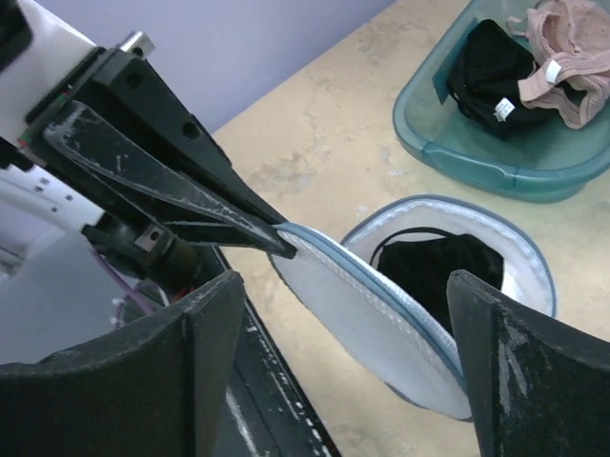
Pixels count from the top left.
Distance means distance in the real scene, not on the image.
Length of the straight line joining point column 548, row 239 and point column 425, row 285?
6.9 inches.
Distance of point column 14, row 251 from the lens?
29.4 inches.
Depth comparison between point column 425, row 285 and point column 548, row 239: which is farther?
Point column 548, row 239.
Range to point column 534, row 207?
17.1 inches.
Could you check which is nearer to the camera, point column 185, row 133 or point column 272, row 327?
Point column 185, row 133.
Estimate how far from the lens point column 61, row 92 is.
7.9 inches.
